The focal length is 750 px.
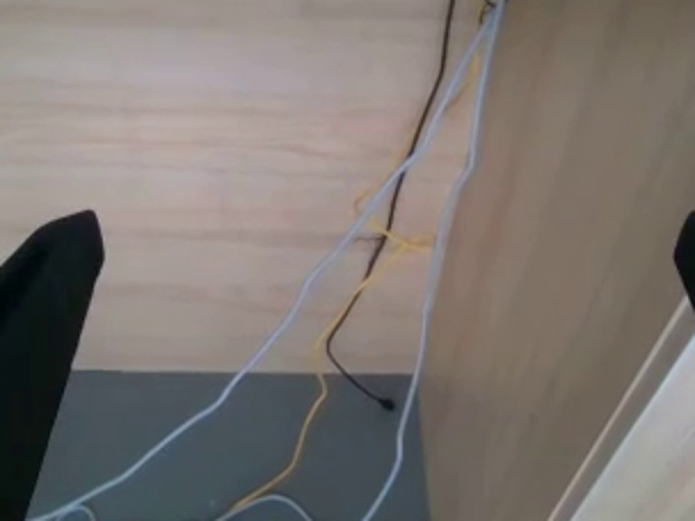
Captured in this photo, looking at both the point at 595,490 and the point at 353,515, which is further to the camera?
the point at 353,515

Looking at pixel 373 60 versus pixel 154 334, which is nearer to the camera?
pixel 373 60

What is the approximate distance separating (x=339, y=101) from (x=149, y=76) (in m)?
0.212

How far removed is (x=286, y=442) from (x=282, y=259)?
0.288m

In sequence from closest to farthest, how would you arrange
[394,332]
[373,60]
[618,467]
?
[618,467], [373,60], [394,332]

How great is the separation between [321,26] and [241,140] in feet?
0.577

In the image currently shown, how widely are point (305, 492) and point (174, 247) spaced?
0.399 meters

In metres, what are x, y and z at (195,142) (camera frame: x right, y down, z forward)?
(-0.182, -0.138, 0.896)

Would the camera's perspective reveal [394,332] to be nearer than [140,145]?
No

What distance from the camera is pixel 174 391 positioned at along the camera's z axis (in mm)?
1163

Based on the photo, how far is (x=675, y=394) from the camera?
46.2 cm

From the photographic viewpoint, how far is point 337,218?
984 millimetres

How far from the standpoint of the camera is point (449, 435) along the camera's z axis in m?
0.975

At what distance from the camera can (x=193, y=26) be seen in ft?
2.590

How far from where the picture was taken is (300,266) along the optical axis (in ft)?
3.437

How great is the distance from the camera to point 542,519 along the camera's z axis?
2.089 feet

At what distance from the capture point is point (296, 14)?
78.1cm

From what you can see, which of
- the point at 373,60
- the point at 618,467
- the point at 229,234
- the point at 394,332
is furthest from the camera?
the point at 394,332

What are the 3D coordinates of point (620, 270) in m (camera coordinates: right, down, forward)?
(0.182, 0.008, 0.508)

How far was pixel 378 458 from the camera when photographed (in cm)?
112.5

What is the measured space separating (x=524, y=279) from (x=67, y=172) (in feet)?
1.865

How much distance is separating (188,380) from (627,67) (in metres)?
0.861

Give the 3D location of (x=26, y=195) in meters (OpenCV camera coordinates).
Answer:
(-0.406, -0.081, 0.945)
